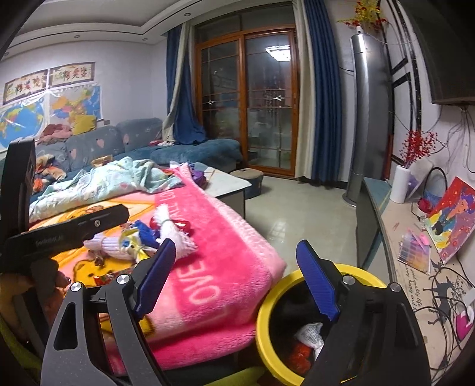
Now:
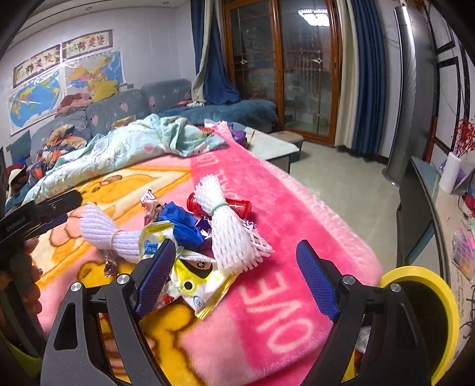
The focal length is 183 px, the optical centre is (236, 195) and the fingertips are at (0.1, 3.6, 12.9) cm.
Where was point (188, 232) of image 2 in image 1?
[147, 235]
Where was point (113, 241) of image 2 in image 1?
[102, 243]
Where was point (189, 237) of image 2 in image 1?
[147, 238]
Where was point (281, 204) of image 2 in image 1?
[212, 223]
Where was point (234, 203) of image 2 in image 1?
[179, 222]
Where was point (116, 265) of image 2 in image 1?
[102, 259]
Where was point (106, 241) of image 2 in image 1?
[97, 243]
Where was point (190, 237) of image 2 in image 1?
[148, 238]
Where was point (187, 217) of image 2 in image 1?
[148, 229]
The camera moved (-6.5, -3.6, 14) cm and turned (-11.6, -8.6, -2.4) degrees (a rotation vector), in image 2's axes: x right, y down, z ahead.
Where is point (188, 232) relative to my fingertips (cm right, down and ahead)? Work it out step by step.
In image 1: (147, 235)
Lens distortion: too large to triangulate
Estimated depth ~ 18.6 cm
Right of the camera ~ -5.0 cm
Down from the camera ~ 3.9 cm
Offset = (right, down, depth) - fingertips = (-5.0, 3.9, 18.6) - (0.1, 3.6, 12.9) = (-5.1, 0.3, 5.7) cm
If I closed now, would that point be between the fingertips? no
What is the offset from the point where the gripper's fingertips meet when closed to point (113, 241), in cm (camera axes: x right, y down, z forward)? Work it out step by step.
In image 1: (102, 243)
Lens distortion: too large to triangulate
Estimated depth ~ 18.6 cm
Right of the camera ~ -15.4 cm
Down from the camera ~ 5.9 cm
Offset = (right, down, depth) - fingertips = (-15.4, 5.9, 18.6) - (0.1, 3.6, 12.9) = (-15.5, 2.3, 5.7) cm
If I closed now, would that point be between the fingertips? no
